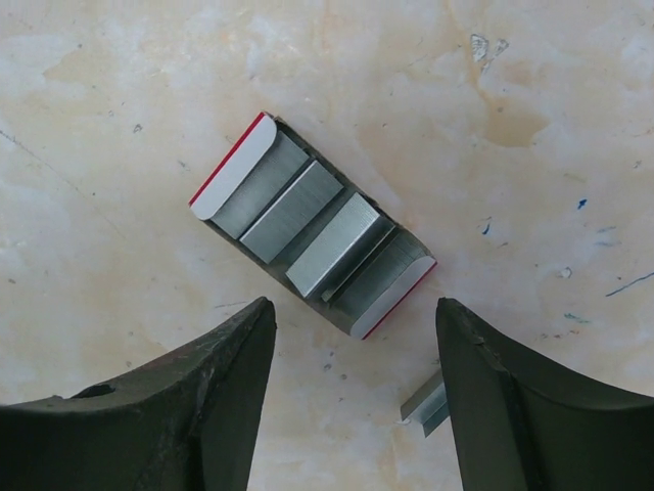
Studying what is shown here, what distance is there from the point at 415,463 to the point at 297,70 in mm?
157

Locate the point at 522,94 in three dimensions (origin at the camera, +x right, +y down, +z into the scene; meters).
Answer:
(0.063, -0.049, 0.137)

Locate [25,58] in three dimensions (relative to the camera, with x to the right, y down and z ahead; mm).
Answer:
(-91, -56, 142)

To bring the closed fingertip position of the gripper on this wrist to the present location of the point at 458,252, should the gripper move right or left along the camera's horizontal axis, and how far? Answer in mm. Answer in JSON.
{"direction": "right", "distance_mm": 36}

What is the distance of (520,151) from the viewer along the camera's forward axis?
0.142m

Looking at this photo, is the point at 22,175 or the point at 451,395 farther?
the point at 22,175

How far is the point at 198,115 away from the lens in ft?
0.473

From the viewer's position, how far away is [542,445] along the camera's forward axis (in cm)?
6.0

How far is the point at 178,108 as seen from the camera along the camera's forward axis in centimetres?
14.4

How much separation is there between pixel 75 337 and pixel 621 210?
0.202m

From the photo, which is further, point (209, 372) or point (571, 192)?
point (571, 192)

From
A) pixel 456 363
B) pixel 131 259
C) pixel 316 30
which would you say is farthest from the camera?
pixel 131 259

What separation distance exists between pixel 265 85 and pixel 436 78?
54 mm

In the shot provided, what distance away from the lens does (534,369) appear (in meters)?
0.083

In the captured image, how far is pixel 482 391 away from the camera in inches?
3.54

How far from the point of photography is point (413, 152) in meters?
0.144

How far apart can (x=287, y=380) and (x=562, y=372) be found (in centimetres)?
11.0

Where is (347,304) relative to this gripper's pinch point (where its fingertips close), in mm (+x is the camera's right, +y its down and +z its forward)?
(-3, -2, 1)

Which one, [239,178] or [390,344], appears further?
[390,344]

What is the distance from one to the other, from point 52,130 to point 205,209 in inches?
2.18

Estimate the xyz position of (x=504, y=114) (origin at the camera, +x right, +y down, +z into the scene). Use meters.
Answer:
(0.058, -0.043, 0.139)

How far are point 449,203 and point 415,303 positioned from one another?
38 millimetres

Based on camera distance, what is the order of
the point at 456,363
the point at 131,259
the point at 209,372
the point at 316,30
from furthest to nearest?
the point at 131,259, the point at 316,30, the point at 456,363, the point at 209,372

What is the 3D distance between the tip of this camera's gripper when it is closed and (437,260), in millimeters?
34

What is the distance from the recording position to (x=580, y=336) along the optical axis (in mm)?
160

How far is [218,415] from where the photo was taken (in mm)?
92

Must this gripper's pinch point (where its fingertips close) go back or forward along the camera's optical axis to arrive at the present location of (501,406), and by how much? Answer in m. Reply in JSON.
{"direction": "back", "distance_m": 0.071}
